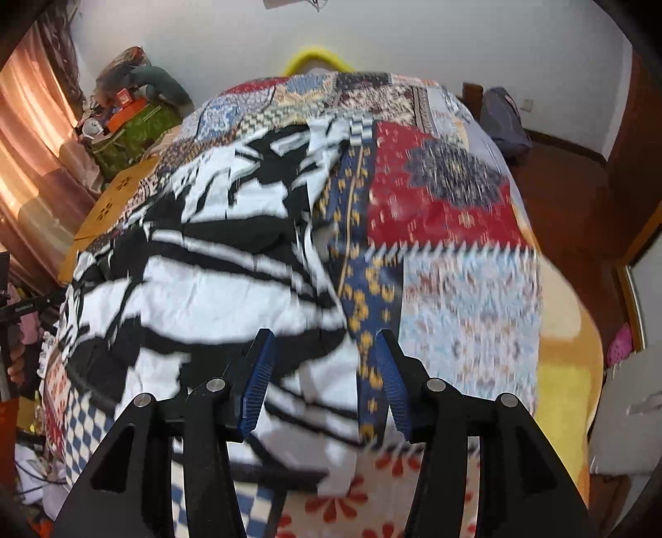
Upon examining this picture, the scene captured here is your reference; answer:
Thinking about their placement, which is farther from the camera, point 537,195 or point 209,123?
point 537,195

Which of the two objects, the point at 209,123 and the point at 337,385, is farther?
the point at 209,123

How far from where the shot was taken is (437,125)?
390mm

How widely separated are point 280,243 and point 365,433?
0.149 meters

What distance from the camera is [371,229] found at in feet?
0.725

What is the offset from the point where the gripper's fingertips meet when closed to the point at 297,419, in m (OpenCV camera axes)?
(-0.018, 0.056, 0.015)

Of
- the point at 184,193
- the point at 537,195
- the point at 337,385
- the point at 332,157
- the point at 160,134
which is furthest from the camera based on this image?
the point at 160,134

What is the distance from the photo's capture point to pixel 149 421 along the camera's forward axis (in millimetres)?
54

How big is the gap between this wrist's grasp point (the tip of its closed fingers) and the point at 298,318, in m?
0.055

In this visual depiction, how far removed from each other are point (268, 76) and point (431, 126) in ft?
4.089

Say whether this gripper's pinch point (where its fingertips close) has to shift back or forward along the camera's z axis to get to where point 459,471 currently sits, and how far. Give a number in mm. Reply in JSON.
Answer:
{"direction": "back", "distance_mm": 89}

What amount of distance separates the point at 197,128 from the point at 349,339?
0.721m

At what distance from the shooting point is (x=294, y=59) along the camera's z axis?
1.015 metres

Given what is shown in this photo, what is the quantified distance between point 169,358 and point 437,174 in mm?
286

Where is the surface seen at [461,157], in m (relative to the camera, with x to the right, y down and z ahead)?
(0.149, -0.127, 0.227)

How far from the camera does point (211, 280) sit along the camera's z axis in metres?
0.206

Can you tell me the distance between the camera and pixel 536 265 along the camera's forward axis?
0.511 feet

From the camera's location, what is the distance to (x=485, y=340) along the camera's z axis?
6.35 inches

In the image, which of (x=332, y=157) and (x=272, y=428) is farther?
(x=332, y=157)

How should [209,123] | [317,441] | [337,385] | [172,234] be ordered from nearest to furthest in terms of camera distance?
[317,441] < [337,385] < [172,234] < [209,123]

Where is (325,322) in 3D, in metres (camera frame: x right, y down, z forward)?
(0.001, 0.033, 0.173)

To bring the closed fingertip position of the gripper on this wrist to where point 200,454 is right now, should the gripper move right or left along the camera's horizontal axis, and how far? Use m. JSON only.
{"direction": "left", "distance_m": 0.032}

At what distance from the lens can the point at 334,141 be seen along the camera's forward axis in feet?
0.896

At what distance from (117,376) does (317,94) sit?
67.5 cm

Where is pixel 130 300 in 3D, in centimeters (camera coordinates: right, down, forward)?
(-17.7, 2.4, 18.5)

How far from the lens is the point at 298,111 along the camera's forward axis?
0.481 m

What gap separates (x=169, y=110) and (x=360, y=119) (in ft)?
5.419
